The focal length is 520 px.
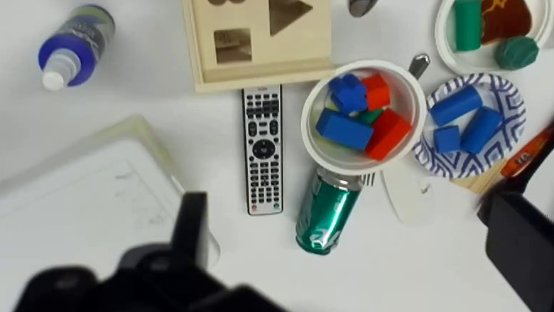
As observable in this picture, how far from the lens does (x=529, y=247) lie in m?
0.140

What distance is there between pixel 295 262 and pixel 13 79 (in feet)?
1.543

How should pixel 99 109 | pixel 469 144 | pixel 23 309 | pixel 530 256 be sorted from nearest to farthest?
pixel 23 309
pixel 530 256
pixel 99 109
pixel 469 144

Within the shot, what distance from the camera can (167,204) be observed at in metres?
0.574

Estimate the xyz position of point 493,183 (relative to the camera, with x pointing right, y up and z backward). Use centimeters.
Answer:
(31.3, -4.0, -77.5)

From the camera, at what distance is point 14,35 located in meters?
0.586

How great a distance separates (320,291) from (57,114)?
0.477 meters

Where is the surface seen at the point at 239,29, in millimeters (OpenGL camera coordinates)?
(-37, 122, -499)

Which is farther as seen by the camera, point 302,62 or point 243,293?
point 302,62

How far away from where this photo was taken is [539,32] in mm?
665

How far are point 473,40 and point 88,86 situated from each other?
472mm

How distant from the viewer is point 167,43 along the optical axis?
615 millimetres

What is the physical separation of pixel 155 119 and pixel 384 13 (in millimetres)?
312

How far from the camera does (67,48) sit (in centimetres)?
45.8

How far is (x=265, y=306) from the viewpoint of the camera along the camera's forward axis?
9.3cm

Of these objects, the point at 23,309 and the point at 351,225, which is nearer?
the point at 23,309

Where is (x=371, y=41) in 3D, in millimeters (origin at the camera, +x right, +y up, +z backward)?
(116, 141, -650)

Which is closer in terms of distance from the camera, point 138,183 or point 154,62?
point 138,183

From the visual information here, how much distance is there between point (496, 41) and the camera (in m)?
0.665

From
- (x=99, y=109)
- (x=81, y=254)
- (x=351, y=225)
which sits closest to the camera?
(x=81, y=254)

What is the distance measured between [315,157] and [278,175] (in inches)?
2.63

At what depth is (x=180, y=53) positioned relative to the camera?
24.55 inches

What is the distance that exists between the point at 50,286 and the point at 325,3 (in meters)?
0.437
